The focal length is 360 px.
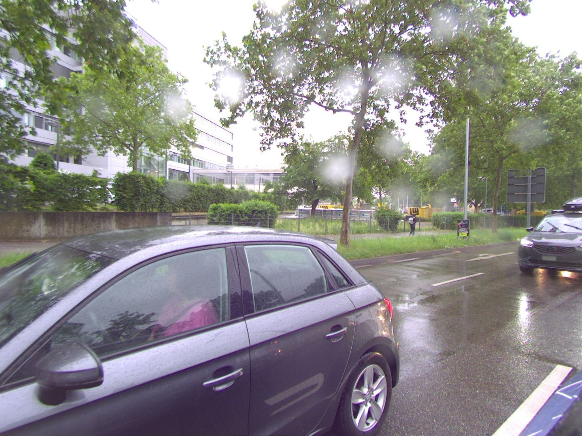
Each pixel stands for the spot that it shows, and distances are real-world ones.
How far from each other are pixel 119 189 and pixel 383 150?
12849 millimetres

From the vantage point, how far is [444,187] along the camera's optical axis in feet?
154

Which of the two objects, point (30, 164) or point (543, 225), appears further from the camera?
point (30, 164)

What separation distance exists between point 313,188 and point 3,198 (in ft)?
77.5

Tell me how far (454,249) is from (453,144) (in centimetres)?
1164

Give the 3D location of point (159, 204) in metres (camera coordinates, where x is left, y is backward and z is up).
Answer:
(7.50, -20.35, 0.73)

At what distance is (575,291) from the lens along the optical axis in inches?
293

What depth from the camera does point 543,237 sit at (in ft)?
31.1

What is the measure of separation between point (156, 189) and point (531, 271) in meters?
16.7

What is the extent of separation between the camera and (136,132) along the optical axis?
87.1ft

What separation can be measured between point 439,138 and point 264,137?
15443 mm

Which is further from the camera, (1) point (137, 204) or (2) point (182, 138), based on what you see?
(2) point (182, 138)

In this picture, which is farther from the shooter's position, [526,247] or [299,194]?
[299,194]

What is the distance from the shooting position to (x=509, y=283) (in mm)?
8076

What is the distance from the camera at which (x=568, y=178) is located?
1540 inches

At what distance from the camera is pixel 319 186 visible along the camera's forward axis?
33412 millimetres

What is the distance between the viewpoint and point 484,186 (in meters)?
52.3

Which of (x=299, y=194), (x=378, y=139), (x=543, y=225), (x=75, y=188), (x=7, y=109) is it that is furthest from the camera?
(x=299, y=194)

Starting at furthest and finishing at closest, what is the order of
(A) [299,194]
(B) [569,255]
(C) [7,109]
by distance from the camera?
(A) [299,194]
(B) [569,255]
(C) [7,109]

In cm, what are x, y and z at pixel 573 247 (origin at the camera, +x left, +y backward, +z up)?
(-673, -889, -68)

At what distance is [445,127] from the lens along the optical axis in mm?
24253

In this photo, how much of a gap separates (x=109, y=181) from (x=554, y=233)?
1715 cm

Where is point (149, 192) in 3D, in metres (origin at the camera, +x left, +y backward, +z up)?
(7.32, -18.38, 1.30)
